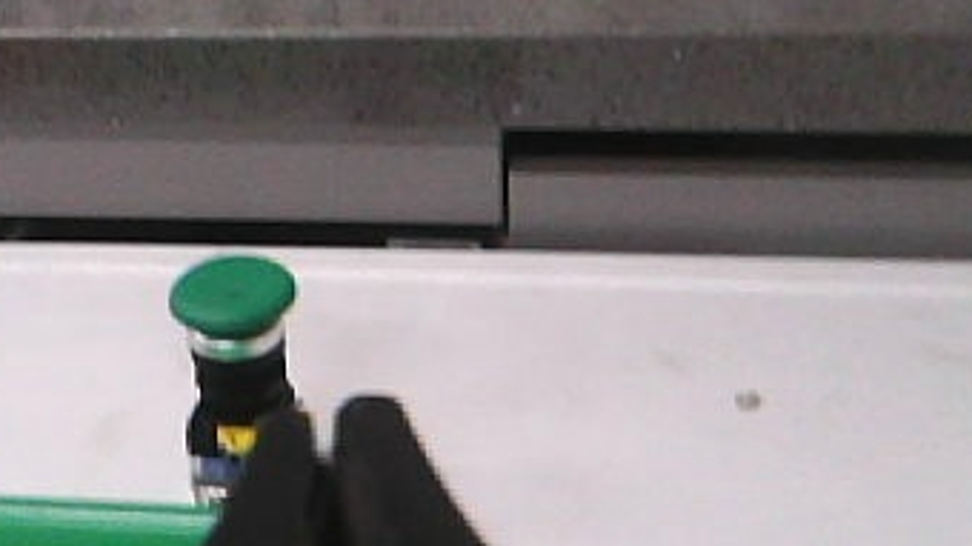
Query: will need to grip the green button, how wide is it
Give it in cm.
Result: Roughly 3.6 centimeters.
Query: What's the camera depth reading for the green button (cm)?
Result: Roughly 41.4 centimeters.
